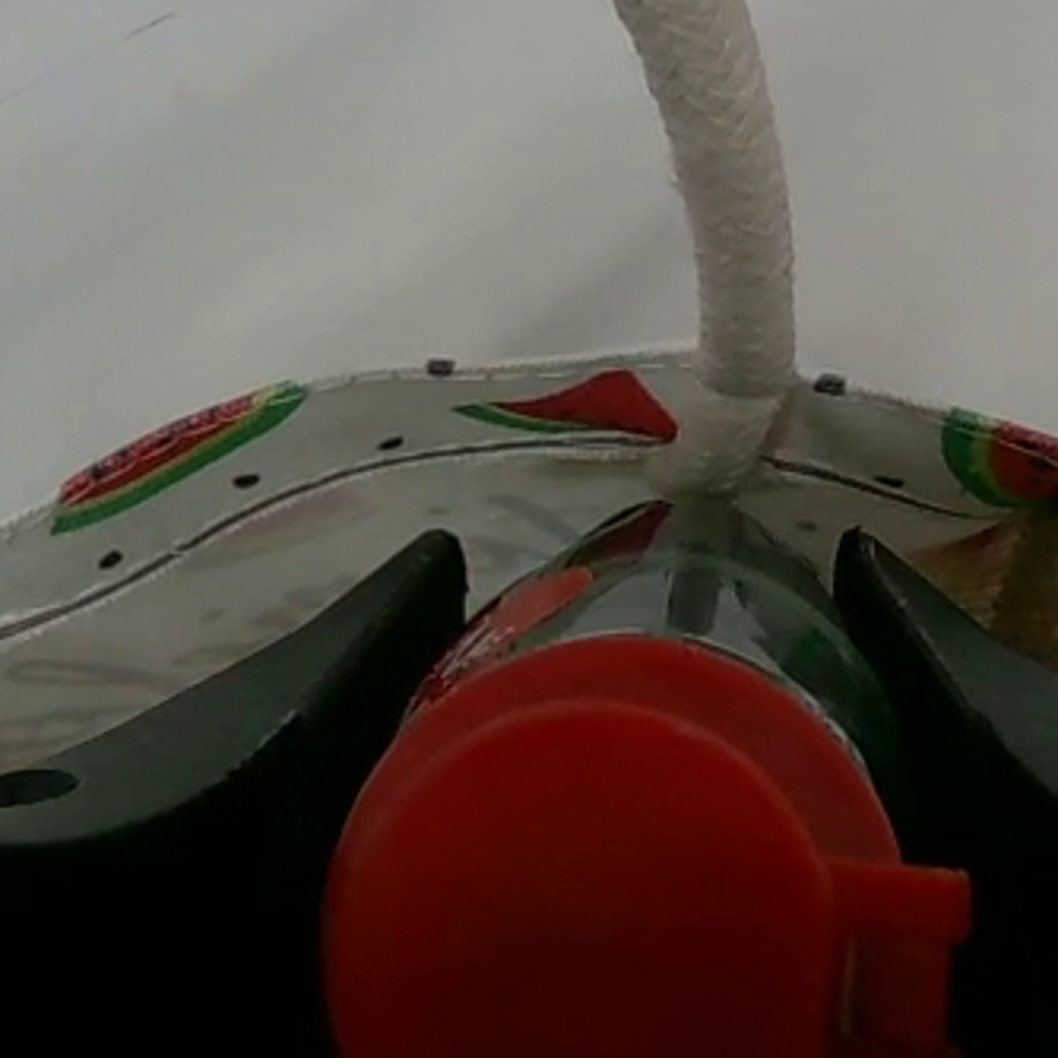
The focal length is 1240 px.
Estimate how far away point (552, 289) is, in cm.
30.7
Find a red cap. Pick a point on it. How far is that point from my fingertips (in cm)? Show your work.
Where the fingertips would meet: pixel (653, 557), depth: about 14.9 cm
Red cap: pixel (590, 926), depth: about 7.0 cm
Ahead = object depth - fingertip depth = 7.0 - 14.9 = -7.9 cm
Right of the fingertips: about -0.3 cm
Down from the fingertips: about 1.2 cm
Straight-line distance = sqrt(ahead^2 + right^2 + down^2) = sqrt((-7.9)^2 + (-0.3)^2 + 1.2^2) = 8.0 cm
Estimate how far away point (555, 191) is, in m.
0.32
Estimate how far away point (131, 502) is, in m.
0.15
